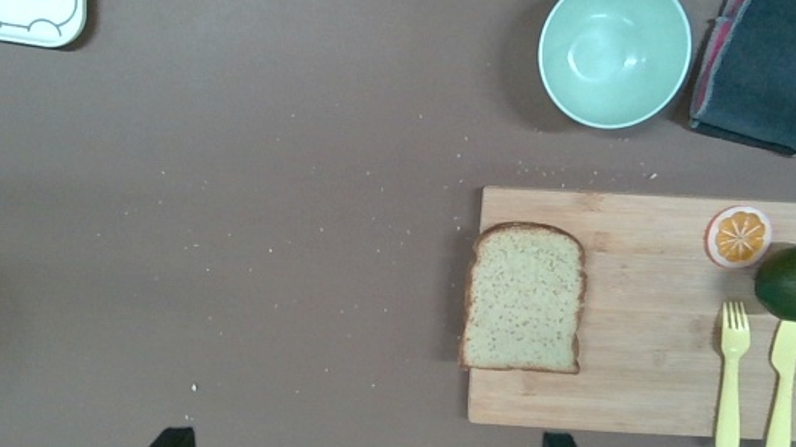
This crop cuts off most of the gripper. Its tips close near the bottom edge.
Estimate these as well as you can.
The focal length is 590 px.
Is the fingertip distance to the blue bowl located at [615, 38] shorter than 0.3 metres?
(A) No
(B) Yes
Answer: (A)
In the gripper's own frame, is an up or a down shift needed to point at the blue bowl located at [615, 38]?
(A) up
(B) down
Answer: (A)
